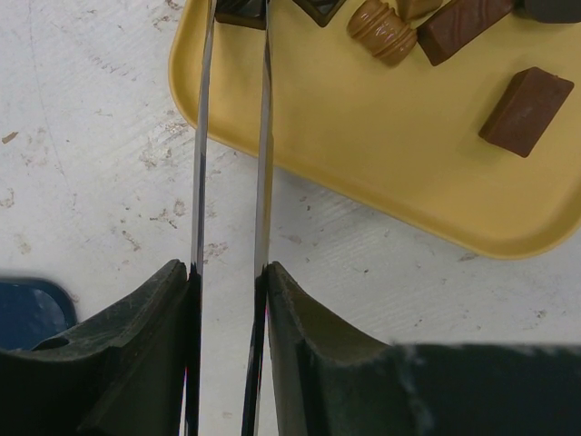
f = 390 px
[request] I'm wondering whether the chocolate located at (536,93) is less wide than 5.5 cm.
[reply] yes
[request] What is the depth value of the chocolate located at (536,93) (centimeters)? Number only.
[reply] 17.4
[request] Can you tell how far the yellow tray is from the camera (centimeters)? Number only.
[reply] 20.3
